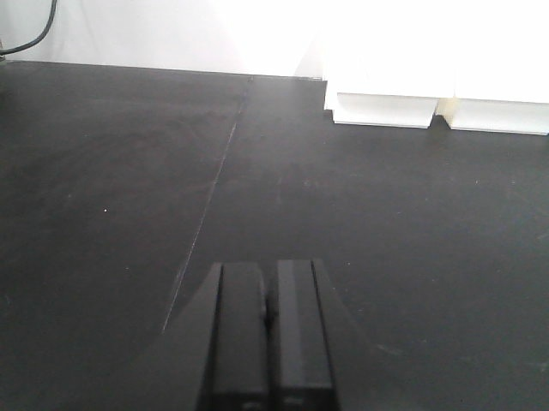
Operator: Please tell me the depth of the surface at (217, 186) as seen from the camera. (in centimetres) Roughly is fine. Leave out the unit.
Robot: 44
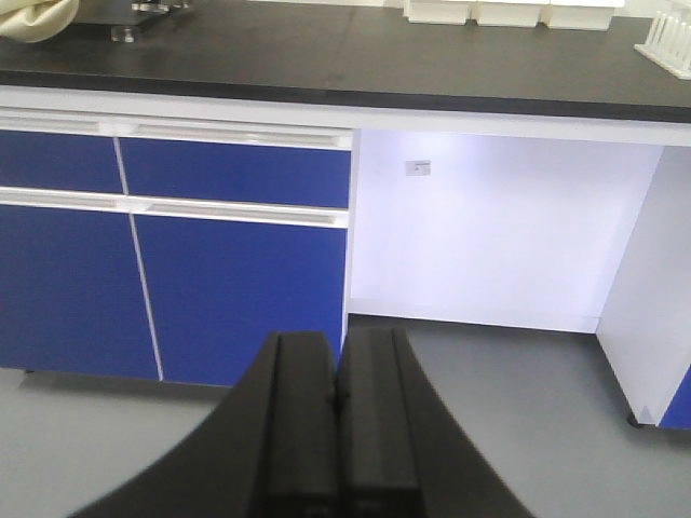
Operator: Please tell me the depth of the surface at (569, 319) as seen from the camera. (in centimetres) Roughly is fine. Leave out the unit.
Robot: 140
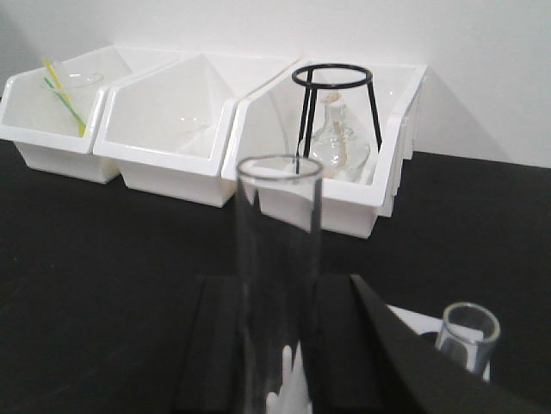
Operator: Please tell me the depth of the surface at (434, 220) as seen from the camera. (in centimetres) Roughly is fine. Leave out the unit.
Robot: 43
